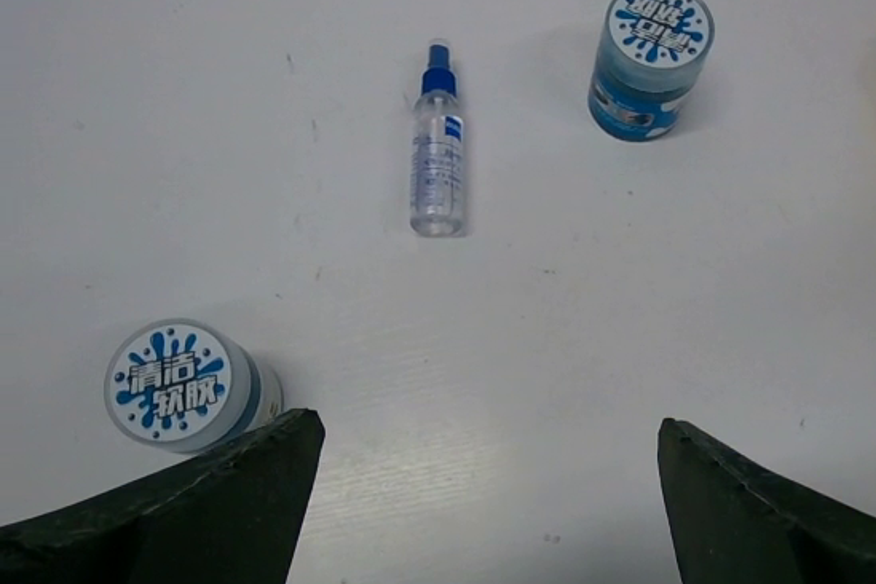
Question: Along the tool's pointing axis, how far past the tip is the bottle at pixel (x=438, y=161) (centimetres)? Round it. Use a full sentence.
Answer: Measured along the approach axis, the fingertips are short of the bottle at pixel (x=438, y=161) by 25 cm.

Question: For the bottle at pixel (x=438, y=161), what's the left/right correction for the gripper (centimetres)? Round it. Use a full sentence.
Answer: Relative to the jaws, the side-to-side position of the bottle at pixel (x=438, y=161) is 4 cm left.

